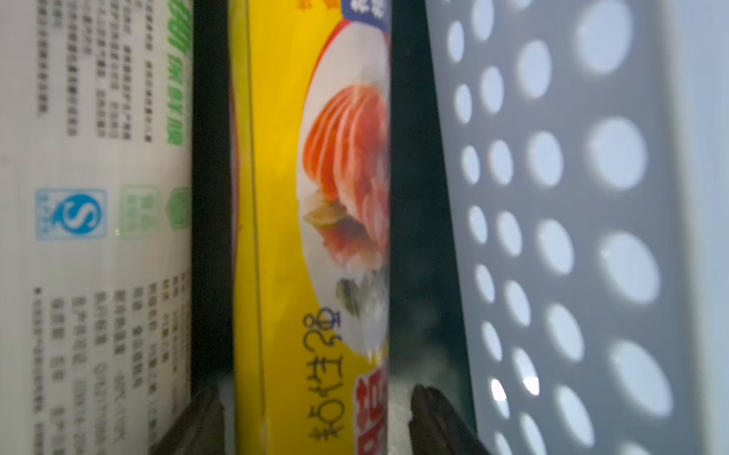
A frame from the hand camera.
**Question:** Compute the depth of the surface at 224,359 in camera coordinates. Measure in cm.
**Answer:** 11.4 cm

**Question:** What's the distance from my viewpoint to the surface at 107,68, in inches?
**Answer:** 2.5 in

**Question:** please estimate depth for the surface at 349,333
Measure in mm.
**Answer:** 83 mm

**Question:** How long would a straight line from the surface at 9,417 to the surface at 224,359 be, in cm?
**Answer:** 5.6 cm

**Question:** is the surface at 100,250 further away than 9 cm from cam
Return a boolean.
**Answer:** false

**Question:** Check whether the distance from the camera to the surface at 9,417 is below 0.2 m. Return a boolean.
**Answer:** true

